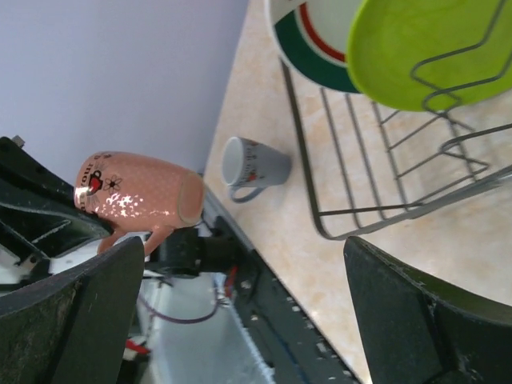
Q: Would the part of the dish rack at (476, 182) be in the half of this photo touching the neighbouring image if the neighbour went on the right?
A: yes
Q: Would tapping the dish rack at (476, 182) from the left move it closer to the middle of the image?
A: no
